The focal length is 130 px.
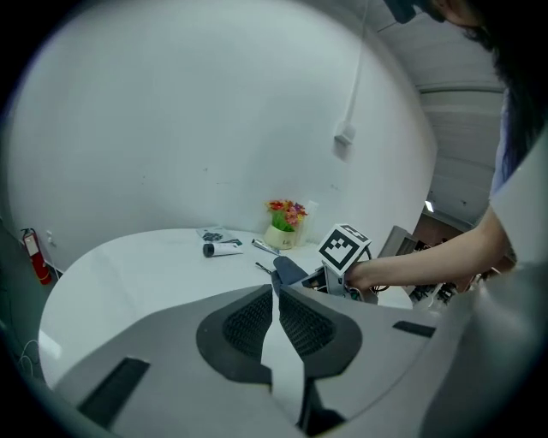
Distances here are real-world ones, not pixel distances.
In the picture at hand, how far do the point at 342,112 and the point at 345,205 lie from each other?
49.3cm

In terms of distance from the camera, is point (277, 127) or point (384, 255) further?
point (384, 255)

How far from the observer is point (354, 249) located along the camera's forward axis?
182 mm

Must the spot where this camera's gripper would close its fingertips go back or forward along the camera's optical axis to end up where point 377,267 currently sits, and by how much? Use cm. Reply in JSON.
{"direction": "forward", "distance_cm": 7.0}

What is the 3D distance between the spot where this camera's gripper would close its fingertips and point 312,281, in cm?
15.1

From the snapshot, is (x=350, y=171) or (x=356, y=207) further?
(x=356, y=207)

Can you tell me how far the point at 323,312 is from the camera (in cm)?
6.3

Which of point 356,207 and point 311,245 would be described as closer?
point 311,245

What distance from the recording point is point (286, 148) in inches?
18.81

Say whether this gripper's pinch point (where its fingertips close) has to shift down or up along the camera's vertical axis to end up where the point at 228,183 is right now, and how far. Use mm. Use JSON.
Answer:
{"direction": "up", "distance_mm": 201}

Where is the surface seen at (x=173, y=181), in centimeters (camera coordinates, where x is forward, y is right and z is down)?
(39.5, -37.9, -15.0)

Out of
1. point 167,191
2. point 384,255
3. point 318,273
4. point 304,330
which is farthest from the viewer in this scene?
point 384,255

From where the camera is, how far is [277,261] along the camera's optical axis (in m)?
0.342

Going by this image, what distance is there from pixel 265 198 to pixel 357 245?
1.350 ft

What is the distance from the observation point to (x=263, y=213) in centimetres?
55.2

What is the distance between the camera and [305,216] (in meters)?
0.536

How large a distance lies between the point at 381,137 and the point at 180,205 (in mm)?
1149

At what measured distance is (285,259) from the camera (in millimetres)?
341

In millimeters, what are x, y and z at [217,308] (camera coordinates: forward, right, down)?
(66, -35, 53)

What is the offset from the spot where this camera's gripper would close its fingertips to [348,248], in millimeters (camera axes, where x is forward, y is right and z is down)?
(78, 109, -11)

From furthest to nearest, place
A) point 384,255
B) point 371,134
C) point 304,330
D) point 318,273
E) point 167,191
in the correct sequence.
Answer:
1. point 384,255
2. point 371,134
3. point 167,191
4. point 318,273
5. point 304,330

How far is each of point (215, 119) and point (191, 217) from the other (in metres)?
0.383

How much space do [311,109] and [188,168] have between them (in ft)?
1.797

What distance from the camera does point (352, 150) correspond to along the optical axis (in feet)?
1.860

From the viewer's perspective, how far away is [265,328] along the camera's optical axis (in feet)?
0.295

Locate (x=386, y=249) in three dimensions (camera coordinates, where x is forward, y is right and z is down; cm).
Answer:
(102.2, 108.8, 26.9)

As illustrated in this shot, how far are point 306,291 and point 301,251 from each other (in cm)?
47.4
